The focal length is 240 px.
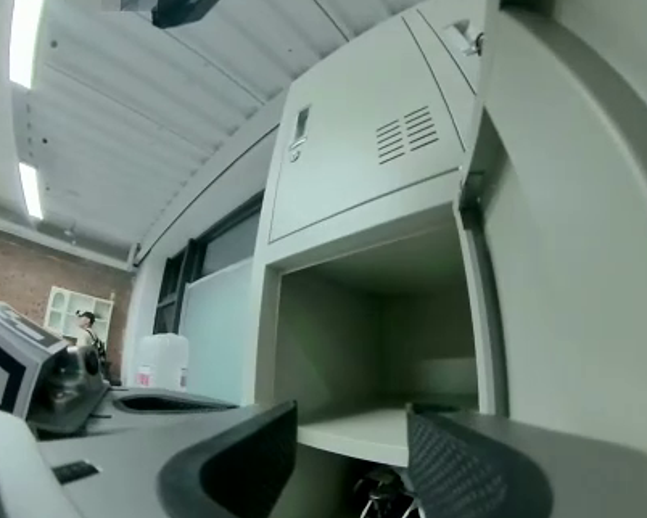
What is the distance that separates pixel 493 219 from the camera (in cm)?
13.6

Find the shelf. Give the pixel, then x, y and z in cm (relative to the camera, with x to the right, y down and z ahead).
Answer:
[374,438], at (5.1, 19.1, 21.5)

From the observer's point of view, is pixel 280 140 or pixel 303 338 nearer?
pixel 303 338

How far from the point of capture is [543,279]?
0.241 ft

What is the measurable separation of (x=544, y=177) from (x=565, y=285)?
34 millimetres

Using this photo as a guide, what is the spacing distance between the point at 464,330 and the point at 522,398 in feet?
1.433

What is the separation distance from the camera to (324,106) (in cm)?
36.8

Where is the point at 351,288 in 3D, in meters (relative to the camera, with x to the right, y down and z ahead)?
(0.059, 0.062, 0.503)

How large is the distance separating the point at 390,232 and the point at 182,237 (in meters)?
3.036

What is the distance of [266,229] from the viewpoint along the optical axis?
0.348 meters

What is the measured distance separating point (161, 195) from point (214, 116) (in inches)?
50.36

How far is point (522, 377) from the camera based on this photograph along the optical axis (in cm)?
9.6

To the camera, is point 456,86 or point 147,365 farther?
point 147,365

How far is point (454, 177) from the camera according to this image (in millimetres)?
184

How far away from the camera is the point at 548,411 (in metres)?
0.062

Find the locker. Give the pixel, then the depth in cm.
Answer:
[366, 152], 26.5 cm

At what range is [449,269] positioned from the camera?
381mm

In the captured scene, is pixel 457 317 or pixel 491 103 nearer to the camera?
pixel 491 103

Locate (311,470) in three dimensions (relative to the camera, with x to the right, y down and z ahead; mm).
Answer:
(-25, 304, 278)
